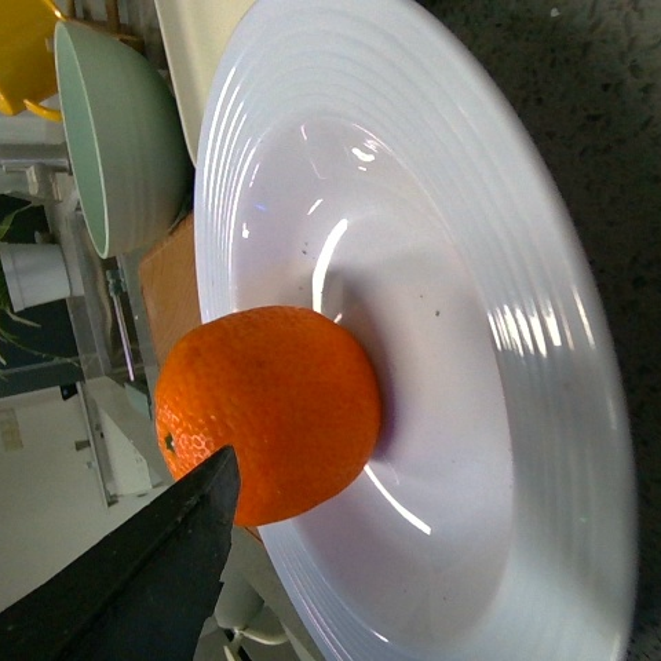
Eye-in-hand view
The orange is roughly 2.7 inches across.
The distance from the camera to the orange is 6.2 inches.
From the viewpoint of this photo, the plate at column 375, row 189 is 6.2 inches away.
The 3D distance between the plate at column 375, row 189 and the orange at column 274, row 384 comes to 2.5 inches.
